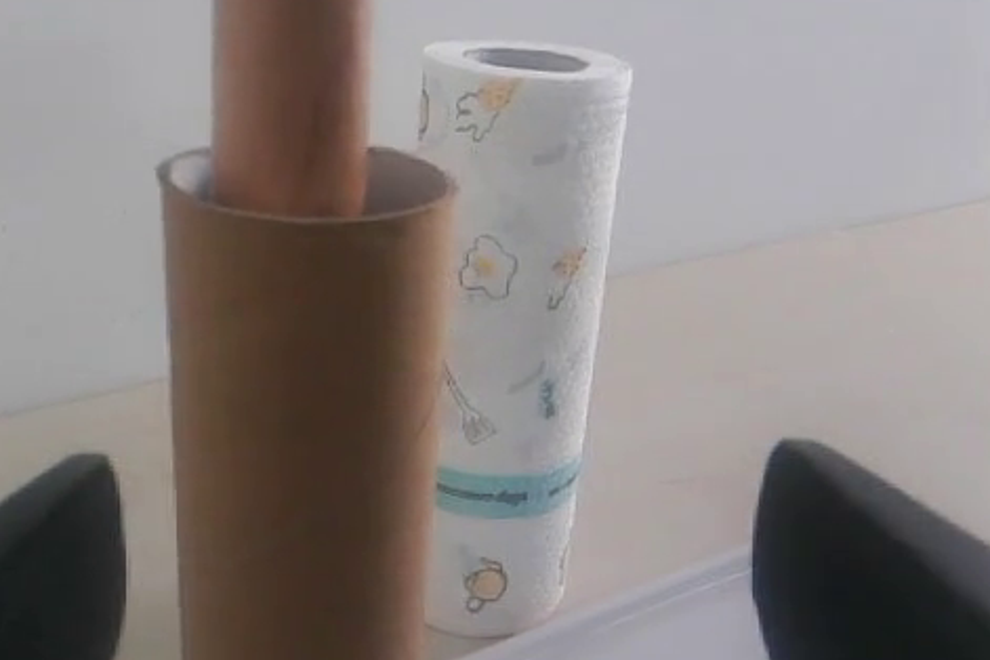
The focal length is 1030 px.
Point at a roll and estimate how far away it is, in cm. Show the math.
Location: (530, 318)
Edges: (493, 638), (527, 44)
Apparent size = sqrt((527 - 493)^2 + (638 - 44)^2) = 595 px
Physical size ≈ 25.0 cm
Distance = focal length * physical size / apparent size = 1030 * 25.0 / 595 = 43.3 cm
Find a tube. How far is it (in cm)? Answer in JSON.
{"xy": [310, 507], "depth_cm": 16.8}
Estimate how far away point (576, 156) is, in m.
0.374
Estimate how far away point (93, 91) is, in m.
0.538
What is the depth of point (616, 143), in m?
0.387
